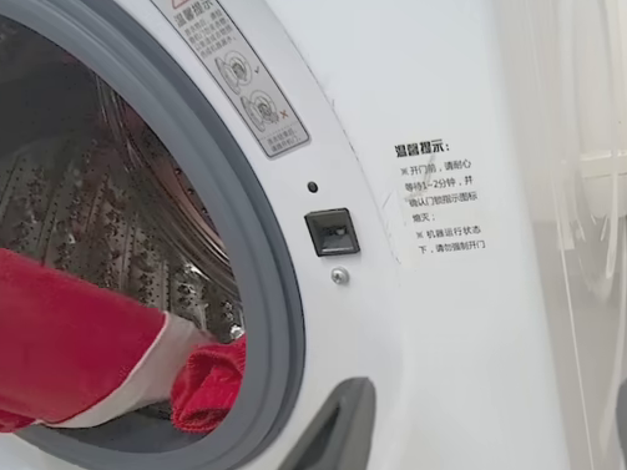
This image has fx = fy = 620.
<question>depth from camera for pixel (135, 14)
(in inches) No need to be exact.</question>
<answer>12</answer>
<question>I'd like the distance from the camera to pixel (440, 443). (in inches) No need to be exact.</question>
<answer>12</answer>
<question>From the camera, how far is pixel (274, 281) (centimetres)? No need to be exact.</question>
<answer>33</answer>
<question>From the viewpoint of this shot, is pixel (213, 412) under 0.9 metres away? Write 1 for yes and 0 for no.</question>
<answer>1</answer>
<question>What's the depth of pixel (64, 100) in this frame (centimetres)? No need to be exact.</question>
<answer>78</answer>
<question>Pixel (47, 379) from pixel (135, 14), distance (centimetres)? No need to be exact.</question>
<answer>21</answer>
